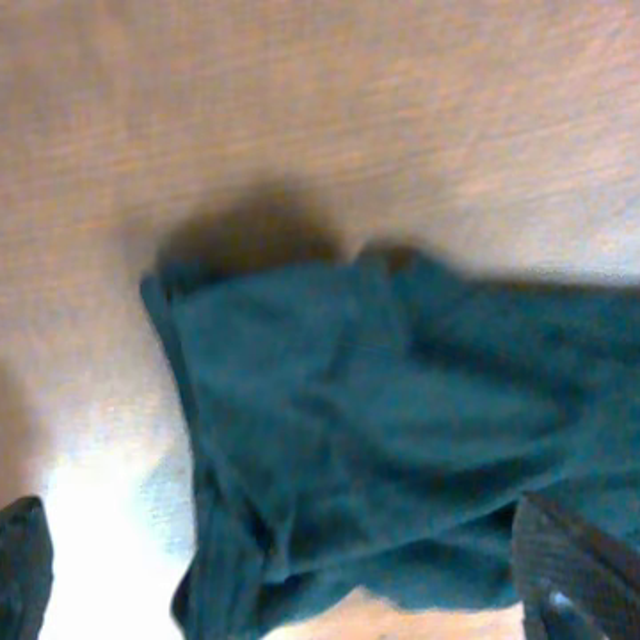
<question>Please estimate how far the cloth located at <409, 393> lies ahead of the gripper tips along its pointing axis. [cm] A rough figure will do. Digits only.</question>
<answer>11</answer>
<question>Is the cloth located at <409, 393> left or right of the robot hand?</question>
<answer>right</answer>
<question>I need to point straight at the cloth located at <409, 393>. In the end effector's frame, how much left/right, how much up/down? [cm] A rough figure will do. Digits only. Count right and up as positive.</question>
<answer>5, -4</answer>
